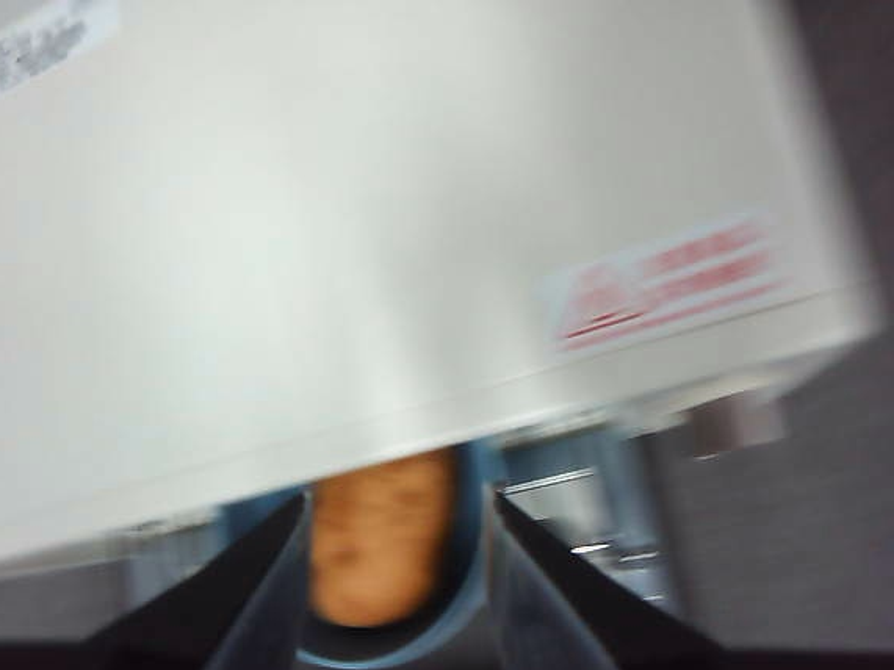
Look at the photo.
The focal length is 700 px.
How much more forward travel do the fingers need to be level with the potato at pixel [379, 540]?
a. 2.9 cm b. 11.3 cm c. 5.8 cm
b. 11.3 cm
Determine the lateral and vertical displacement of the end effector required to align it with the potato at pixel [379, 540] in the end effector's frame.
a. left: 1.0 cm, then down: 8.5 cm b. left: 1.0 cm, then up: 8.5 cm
a. left: 1.0 cm, then down: 8.5 cm
